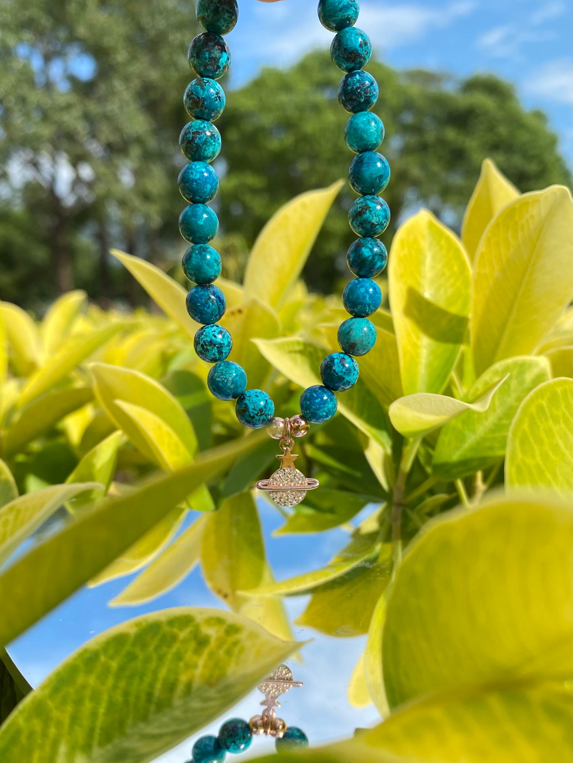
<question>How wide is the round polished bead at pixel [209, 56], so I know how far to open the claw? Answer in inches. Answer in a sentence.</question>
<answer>To grasp the round polished bead at pixel [209, 56], the gripper must open about 0.4 inches.</answer>
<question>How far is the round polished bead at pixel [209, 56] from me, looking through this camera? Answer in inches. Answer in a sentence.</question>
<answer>Measured from the camera, the round polished bead at pixel [209, 56] is 7.9 inches away.</answer>
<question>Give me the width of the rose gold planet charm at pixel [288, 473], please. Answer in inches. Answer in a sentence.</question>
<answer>The width across the rose gold planet charm at pixel [288, 473] works out to 0.5 inches.</answer>
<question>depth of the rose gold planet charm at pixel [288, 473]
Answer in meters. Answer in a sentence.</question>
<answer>In camera coordinates, the rose gold planet charm at pixel [288, 473] has a depth of 0.193 meters.</answer>
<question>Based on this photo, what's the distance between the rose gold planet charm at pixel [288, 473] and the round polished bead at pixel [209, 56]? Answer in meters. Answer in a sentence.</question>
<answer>Measured in 3D, the distance from the rose gold planet charm at pixel [288, 473] to the round polished bead at pixel [209, 56] is 0.092 meters.</answer>
